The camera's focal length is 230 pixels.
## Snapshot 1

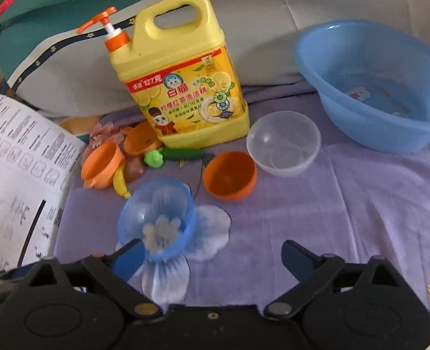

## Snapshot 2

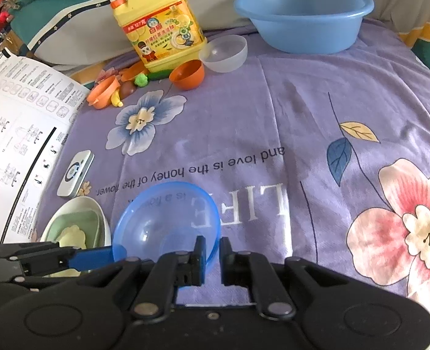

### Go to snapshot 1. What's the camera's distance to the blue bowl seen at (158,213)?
31.2 centimeters

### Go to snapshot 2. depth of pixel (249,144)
27.9 centimeters

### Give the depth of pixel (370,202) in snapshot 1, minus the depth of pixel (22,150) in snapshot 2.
-21.8 centimeters

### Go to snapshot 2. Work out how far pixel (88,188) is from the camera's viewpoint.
34.7 centimeters

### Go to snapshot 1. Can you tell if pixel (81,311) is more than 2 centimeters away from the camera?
yes

